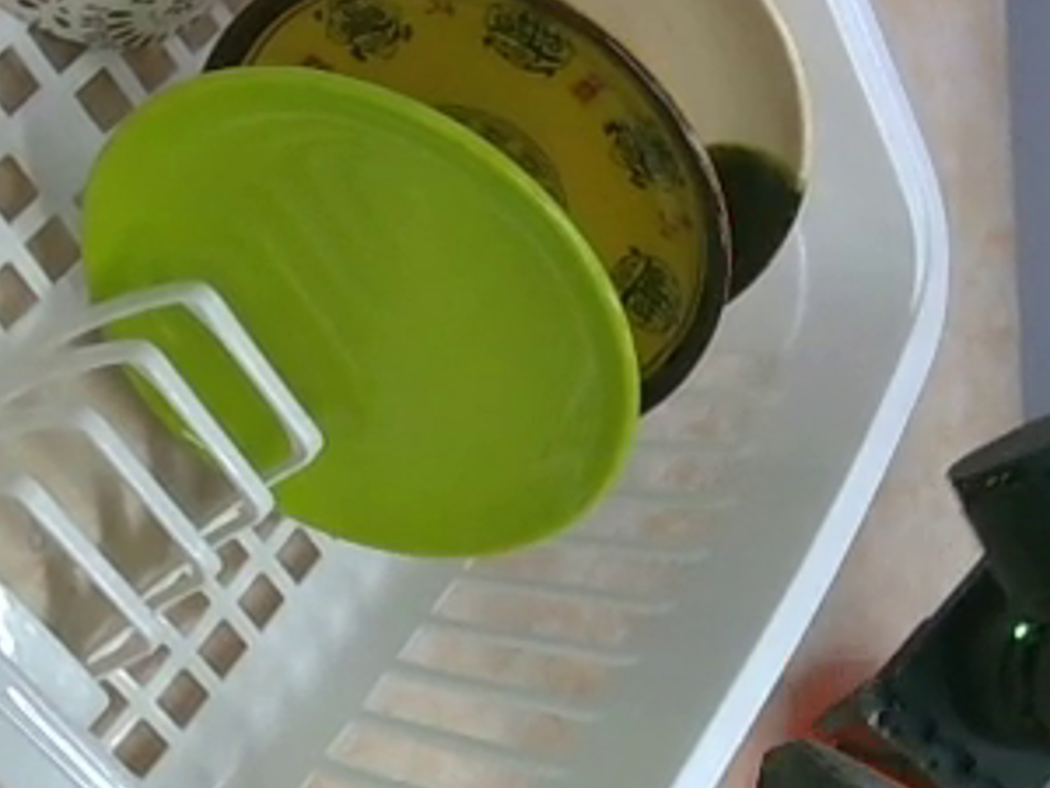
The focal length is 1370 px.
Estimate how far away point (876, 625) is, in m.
0.672
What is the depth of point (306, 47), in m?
0.348
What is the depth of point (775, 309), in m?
0.434
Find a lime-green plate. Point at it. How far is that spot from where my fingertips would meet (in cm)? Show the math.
Where the fingertips would meet: at (362, 777), depth ≈ 14.9 cm
Lime-green plate: at (411, 281), depth ≈ 32.7 cm
Ahead = object depth - fingertip depth = 32.7 - 14.9 = 17.8 cm
Right of the fingertips ≈ 1.3 cm
Down from the fingertips ≈ -9.5 cm
Total distance = sqrt(ahead^2 + right^2 + down^2) = sqrt(17.8^2 + 1.3^2 + (-9.5)^2) = 20.2 cm
